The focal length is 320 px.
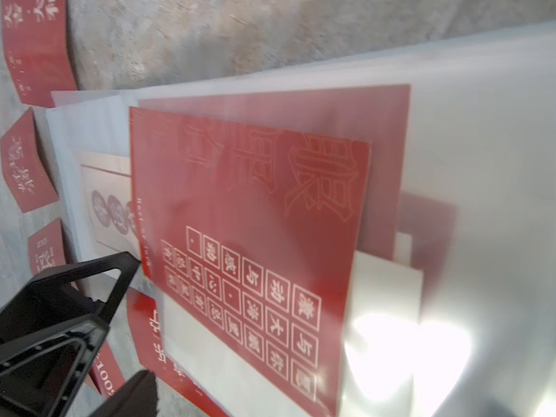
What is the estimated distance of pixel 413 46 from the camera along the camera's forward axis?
0.11 meters

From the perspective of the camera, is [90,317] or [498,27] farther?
[90,317]

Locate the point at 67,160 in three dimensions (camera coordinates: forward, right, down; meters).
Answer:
(0.314, -0.193, -0.041)

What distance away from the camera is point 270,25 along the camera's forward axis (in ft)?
0.47

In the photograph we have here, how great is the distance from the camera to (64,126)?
0.30 meters

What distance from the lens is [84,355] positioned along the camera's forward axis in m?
0.20

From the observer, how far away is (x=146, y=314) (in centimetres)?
28.2

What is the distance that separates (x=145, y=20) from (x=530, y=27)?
200 mm

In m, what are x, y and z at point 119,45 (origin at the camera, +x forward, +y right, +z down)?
(0.224, -0.105, -0.102)

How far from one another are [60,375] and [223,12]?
217 millimetres

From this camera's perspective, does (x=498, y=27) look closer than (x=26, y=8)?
Yes

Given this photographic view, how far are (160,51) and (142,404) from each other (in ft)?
0.58

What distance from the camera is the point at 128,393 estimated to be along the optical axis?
3.43 inches

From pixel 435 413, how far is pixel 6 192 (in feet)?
1.86

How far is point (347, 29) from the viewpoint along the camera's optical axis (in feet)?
0.40

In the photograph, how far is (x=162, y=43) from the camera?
19.5cm

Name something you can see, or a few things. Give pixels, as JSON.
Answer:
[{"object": "character grid", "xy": [254, 289]}]

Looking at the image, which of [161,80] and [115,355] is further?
[115,355]
